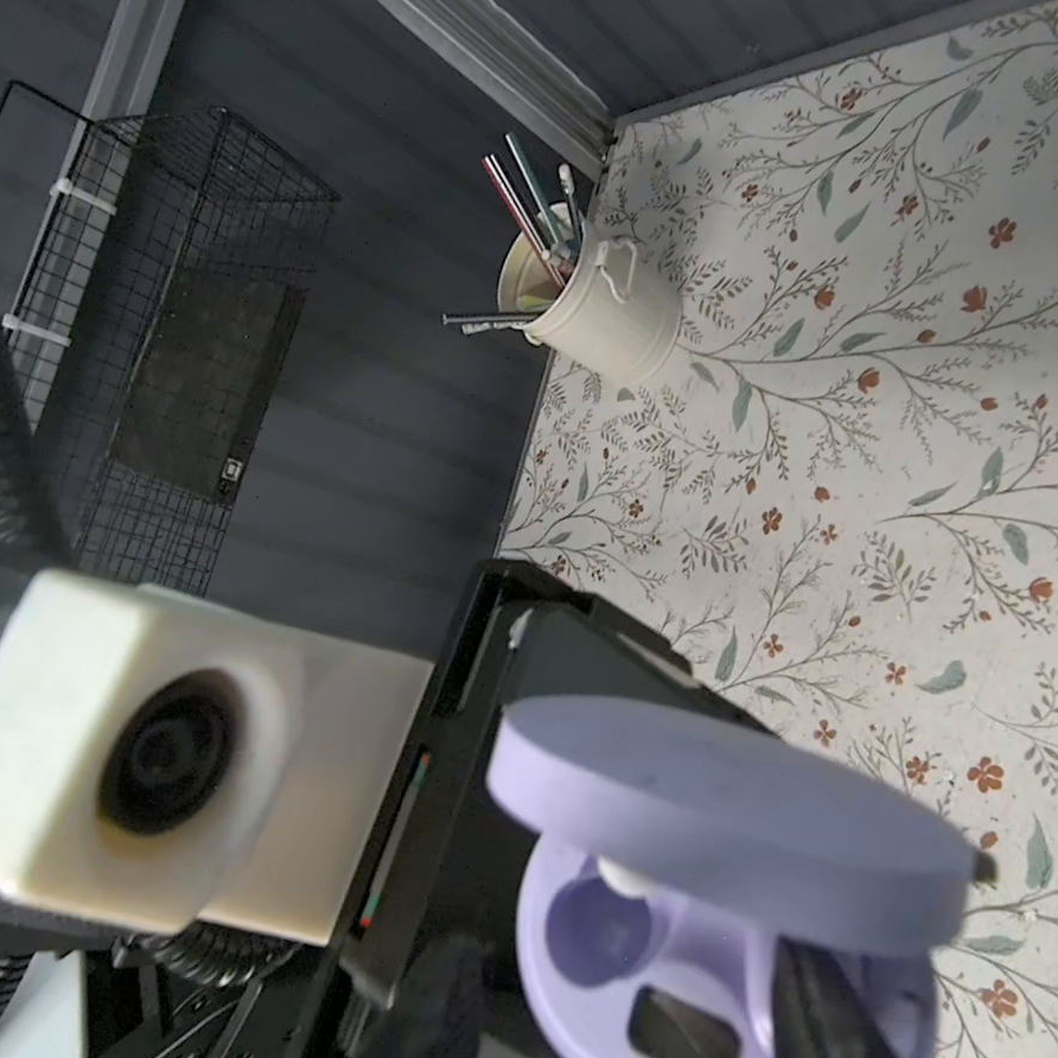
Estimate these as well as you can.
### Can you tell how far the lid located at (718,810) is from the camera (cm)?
8.4 centimetres.

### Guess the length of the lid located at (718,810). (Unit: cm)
5.4 centimetres.

